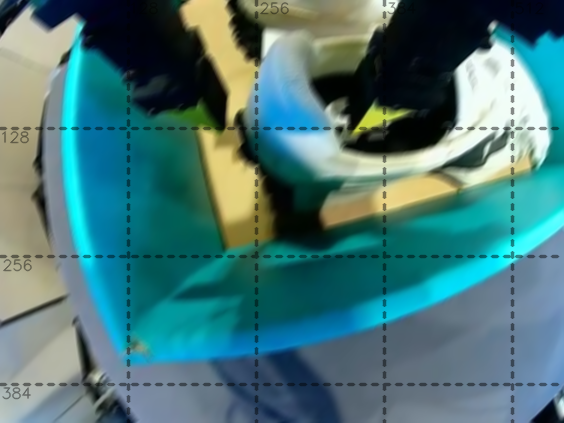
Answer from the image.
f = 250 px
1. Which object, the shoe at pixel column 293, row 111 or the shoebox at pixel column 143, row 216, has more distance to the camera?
The shoebox
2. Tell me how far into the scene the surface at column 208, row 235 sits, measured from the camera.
~16.4 centimetres
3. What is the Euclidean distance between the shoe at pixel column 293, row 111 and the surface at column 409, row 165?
~6.4 centimetres
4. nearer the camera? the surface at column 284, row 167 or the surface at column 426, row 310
The surface at column 284, row 167
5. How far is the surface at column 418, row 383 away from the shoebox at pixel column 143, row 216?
~29.9 centimetres
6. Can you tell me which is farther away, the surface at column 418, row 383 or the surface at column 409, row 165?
The surface at column 418, row 383
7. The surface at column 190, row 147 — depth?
~17.0 centimetres
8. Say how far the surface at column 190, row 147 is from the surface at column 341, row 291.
~15.1 centimetres
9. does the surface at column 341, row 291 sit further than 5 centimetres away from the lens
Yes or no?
Yes
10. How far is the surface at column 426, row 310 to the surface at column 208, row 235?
~20.5 centimetres
